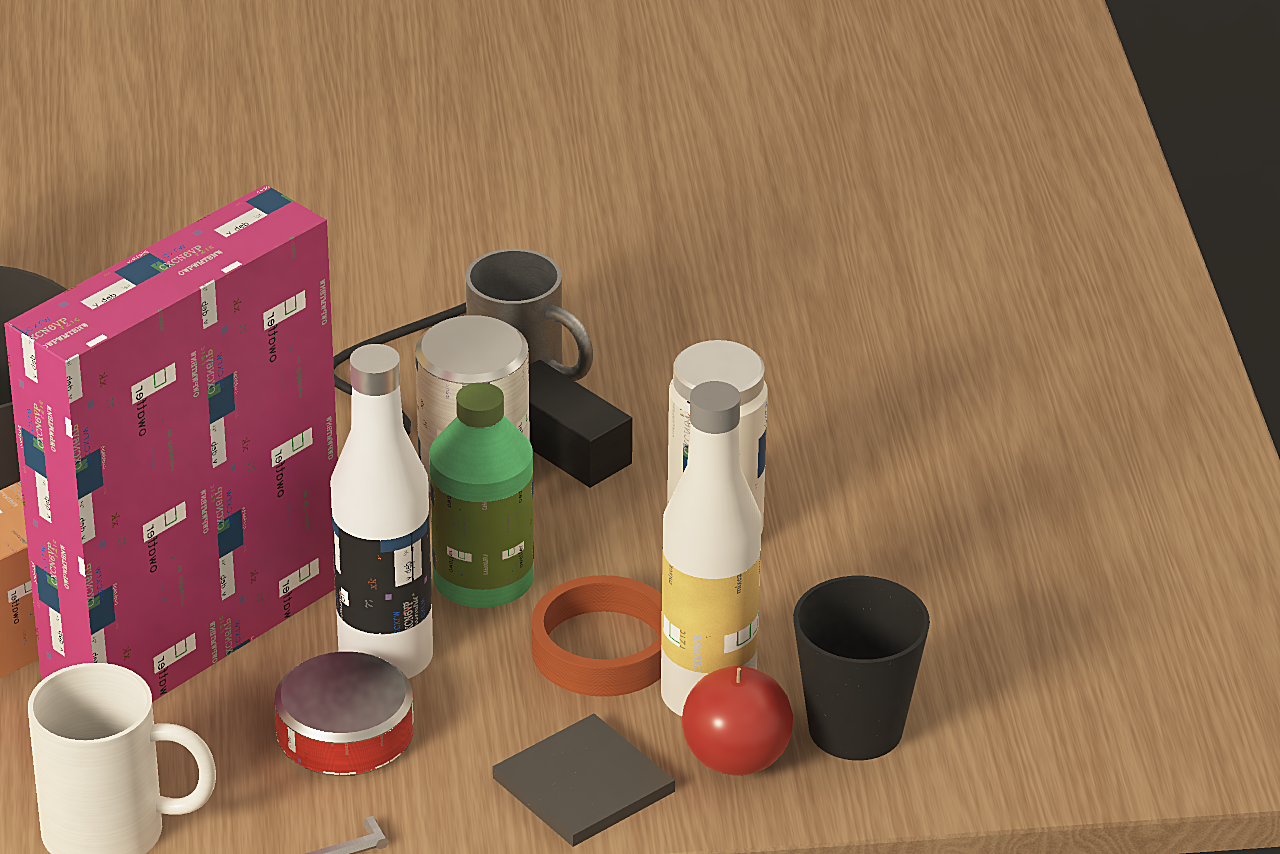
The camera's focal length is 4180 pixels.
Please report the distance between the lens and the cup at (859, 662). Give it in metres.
The cup at (859, 662) sits about 2.51 m away.
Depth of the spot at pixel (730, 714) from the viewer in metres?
Close to 2.52 m.
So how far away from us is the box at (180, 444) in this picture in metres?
I'd estimate 2.52 m.
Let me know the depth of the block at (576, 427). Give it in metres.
It's about 2.78 m away.
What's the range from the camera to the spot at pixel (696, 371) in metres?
It's 2.67 m away.
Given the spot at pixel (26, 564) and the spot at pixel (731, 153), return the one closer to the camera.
The spot at pixel (26, 564), it seems.
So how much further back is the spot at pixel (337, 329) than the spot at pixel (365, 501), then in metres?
The gap is 0.39 m.
